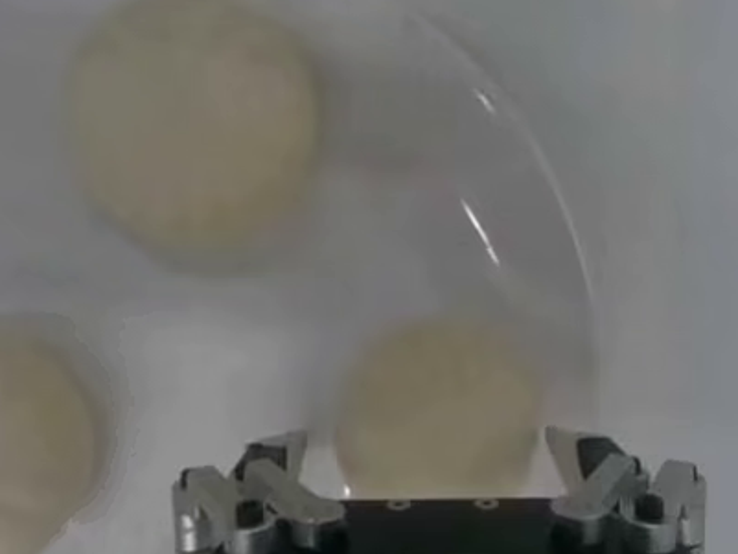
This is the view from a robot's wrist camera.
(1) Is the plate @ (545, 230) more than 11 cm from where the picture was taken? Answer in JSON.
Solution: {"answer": true}
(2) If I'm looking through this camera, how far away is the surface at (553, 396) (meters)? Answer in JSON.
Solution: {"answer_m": 0.247}
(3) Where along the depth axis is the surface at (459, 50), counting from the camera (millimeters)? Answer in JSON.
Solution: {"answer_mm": 246}
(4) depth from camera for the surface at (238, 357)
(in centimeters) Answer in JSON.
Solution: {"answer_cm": 22.5}
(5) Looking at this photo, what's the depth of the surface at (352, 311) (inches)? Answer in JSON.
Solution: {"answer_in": 9.2}
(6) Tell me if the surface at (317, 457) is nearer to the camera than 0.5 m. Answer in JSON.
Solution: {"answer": true}
